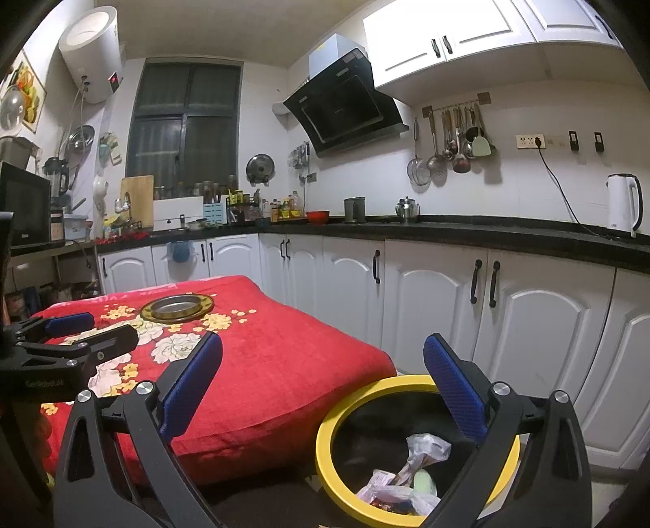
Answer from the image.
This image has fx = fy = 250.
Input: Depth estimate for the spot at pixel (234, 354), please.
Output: 36.6cm
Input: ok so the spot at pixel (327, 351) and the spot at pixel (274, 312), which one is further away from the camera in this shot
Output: the spot at pixel (274, 312)
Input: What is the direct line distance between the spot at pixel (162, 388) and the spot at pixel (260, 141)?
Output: 267.6cm
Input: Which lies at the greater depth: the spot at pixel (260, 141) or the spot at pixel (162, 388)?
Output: the spot at pixel (260, 141)
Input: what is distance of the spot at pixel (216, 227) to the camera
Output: 175.9cm
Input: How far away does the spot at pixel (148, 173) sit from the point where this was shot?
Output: 184.4cm
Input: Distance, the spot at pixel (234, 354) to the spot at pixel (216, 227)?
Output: 160.7cm
